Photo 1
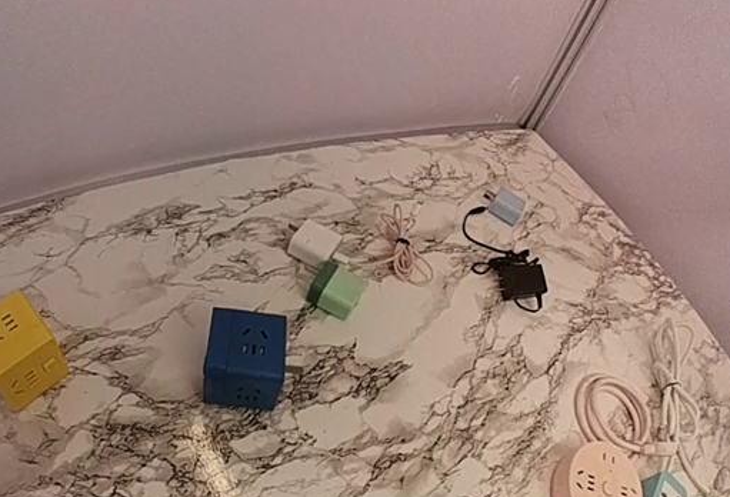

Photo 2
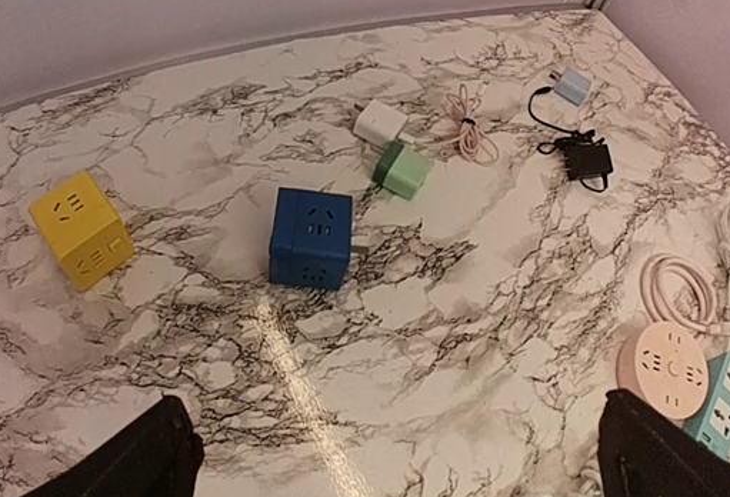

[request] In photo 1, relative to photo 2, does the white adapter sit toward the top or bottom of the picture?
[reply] bottom
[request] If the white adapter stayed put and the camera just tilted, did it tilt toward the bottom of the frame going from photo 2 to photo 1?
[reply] no
